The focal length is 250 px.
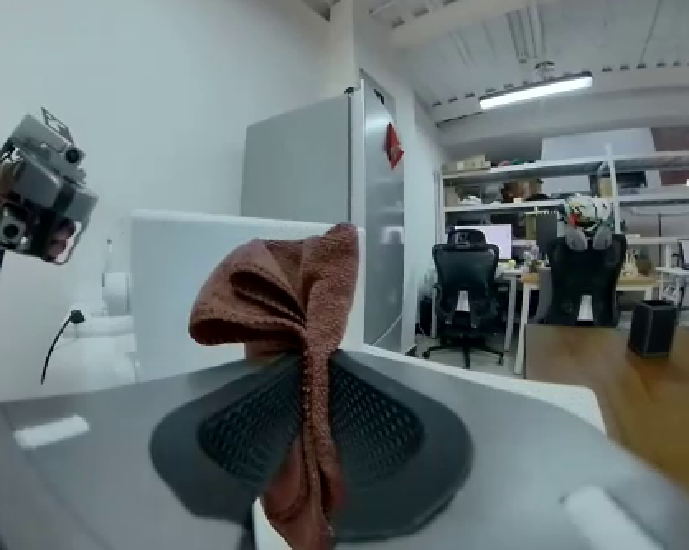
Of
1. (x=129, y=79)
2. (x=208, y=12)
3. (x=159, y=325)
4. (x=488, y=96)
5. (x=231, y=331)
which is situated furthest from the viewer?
(x=488, y=96)

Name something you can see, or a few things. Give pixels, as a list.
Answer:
- microwave (211, 265)
- cloth (292, 305)

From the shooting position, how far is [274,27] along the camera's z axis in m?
1.015

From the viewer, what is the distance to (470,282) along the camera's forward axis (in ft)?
6.257

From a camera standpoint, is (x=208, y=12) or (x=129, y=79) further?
(x=208, y=12)

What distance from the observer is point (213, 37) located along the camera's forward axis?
777 mm

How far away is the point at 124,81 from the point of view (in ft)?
1.856

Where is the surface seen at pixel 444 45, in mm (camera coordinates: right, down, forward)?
(1049, -2181, 1734)

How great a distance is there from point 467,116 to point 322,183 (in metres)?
3.472

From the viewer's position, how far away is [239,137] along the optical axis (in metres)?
1.008

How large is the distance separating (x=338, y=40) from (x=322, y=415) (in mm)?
2089

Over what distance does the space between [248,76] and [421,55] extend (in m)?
2.018

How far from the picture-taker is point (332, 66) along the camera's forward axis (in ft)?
4.416

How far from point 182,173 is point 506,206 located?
3.089 m

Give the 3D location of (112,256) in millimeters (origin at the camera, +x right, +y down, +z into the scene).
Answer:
(-807, -32, 669)

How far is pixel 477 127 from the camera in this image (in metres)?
2.921

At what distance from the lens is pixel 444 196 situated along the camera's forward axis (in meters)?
2.983

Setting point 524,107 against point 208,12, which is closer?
point 208,12
